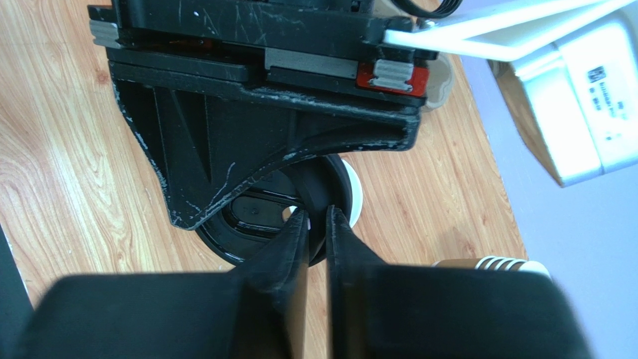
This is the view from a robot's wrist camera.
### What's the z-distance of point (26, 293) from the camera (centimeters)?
Looks like 28.3 centimeters.

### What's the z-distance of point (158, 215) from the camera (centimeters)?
Looks like 34.0 centimeters.

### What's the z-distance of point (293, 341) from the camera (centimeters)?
Looks like 6.6 centimeters.

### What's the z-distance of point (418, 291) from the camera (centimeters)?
Looks like 3.3 centimeters.

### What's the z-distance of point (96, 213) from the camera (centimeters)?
Looks like 31.4 centimeters.

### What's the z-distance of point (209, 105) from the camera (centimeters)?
Looks like 11.1 centimeters.

